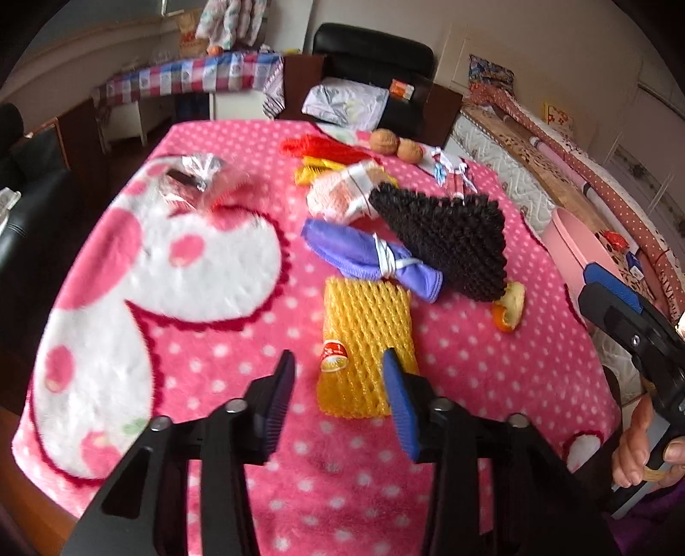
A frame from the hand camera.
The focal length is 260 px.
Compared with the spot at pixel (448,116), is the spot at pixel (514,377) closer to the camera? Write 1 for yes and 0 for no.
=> 1
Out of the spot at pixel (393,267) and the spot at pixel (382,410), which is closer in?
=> the spot at pixel (382,410)
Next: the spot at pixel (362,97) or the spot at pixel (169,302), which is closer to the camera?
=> the spot at pixel (169,302)
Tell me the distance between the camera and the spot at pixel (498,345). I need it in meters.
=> 0.18 meters
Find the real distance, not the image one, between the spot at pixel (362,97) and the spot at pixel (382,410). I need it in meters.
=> 1.38 meters
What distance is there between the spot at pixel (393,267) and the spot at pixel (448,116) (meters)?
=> 1.40 meters
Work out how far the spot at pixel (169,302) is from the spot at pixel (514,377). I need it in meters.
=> 0.25 meters
